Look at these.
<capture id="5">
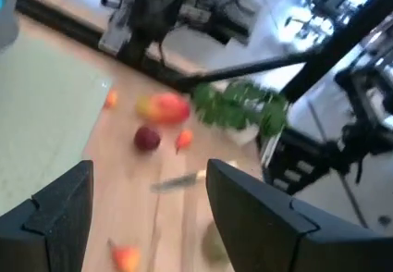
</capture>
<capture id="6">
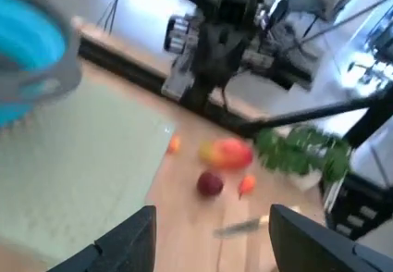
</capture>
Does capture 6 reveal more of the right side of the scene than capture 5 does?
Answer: no
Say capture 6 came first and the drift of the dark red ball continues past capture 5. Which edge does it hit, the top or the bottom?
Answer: the top
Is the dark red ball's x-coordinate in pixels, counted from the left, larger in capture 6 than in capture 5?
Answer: yes
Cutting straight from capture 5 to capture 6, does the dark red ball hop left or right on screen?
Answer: right
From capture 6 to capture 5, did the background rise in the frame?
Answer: yes
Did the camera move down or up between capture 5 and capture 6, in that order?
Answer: up
